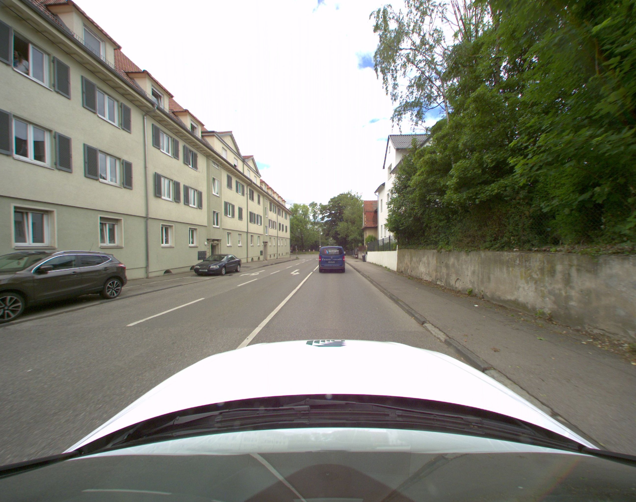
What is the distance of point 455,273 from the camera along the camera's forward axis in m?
8.52

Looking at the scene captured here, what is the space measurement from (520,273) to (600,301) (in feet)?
5.65

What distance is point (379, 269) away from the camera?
1823 cm

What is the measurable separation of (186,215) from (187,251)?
254cm

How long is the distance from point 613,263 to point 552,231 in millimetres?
1833

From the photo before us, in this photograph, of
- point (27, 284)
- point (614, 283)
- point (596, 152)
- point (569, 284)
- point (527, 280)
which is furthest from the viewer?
point (27, 284)

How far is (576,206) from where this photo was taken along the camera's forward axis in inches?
174

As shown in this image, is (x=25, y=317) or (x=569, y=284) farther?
(x=25, y=317)

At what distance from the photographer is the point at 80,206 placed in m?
9.92

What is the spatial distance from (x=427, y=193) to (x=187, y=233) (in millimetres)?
16045

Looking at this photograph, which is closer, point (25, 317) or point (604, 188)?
point (604, 188)

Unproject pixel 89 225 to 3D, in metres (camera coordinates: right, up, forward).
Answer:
(-10.16, 1.04, 10.40)

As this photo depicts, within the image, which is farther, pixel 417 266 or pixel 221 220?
pixel 221 220

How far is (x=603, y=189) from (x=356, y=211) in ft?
156

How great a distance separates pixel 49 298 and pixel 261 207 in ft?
99.3

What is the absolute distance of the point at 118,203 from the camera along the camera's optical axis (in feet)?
38.4

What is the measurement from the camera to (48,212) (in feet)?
29.5

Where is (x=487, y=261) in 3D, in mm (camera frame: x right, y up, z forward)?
(4695, -327, 6756)

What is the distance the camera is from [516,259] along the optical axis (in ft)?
18.7

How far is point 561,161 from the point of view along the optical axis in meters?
4.18

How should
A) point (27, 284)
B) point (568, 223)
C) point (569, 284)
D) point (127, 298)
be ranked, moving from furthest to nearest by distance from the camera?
1. point (127, 298)
2. point (27, 284)
3. point (568, 223)
4. point (569, 284)

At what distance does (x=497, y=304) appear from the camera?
6.21 meters

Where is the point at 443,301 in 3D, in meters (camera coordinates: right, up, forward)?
(3.45, -1.46, 6.80)
